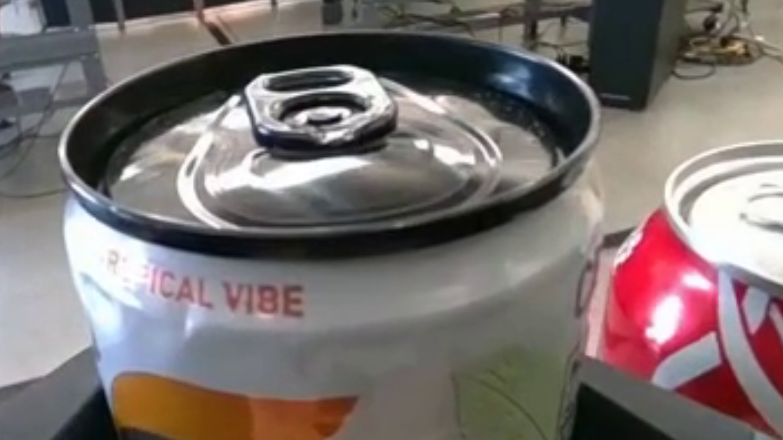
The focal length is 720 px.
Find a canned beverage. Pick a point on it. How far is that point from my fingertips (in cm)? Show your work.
Where the fingertips would meet: pixel (357, 366), depth ≈ 10.9 cm
Canned beverage: pixel (334, 207), depth ≈ 7.1 cm
Ahead = object depth - fingertip depth = 7.1 - 10.9 = -3.8 cm
Right of the fingertips ≈ -0.6 cm
Down from the fingertips ≈ -2.2 cm
Distance = sqrt(ahead^2 + right^2 + down^2) = sqrt((-3.8)^2 + (-0.6)^2 + (-2.2)^2) = 4.4 cm
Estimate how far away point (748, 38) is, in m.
3.515
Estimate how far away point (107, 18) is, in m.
4.733
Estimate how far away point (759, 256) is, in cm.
10.6
